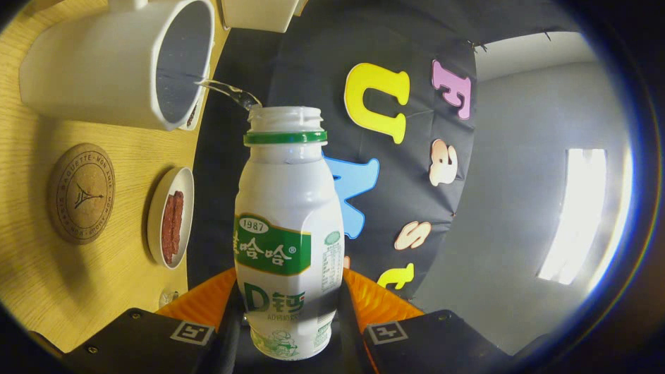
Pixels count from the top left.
From the camera's viewpoint, the closer of the small dish near (x=170, y=216) and the cup near (x=118, y=70) is the cup.
Relative to the camera, the spot at pixel (x=159, y=46) sits at a depth of 5 centimetres.
The spot at pixel (x=433, y=281) appears at a camera distance of 136 centimetres.
Relative to the camera, the bottle near (x=288, y=233) sits at a depth of 9 centimetres.
The estimated depth of the spot at pixel (x=200, y=51) from the camera is 10 centimetres.
The spot at pixel (x=115, y=255) appears at a camera distance of 16 centimetres.
